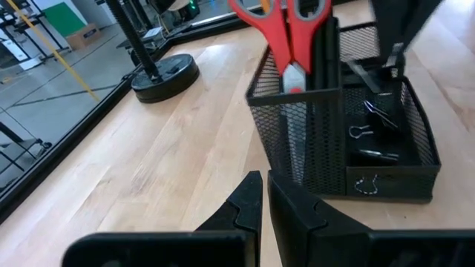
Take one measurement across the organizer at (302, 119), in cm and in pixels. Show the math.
Real size ≈ 12.3 cm
Opposite edges: (264, 147), (420, 105)
Size in the image = √((420 − 264)² + (147 − 105)²) = 162 px
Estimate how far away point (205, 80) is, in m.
0.419
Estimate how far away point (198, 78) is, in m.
0.434
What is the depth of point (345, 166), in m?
0.161
